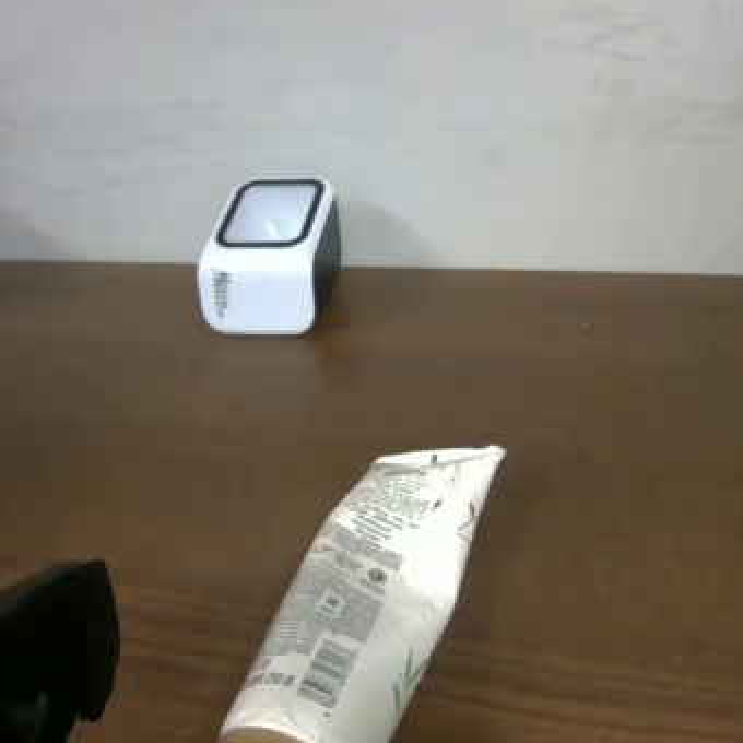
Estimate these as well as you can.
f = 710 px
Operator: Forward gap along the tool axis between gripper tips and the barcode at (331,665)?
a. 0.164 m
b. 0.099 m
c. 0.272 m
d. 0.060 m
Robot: b.
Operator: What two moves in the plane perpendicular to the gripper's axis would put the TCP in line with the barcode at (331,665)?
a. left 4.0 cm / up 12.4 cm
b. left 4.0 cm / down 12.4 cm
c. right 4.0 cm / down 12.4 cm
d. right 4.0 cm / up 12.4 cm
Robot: b.
